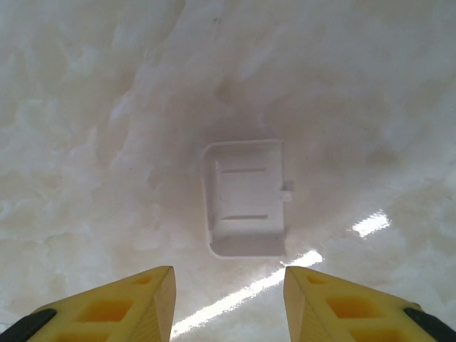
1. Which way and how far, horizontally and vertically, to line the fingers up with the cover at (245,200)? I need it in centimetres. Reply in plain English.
That's 0.8 centimetres to the right and 0.1 centimetres up.
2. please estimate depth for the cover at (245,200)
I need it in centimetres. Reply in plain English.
13.7 centimetres from the camera.
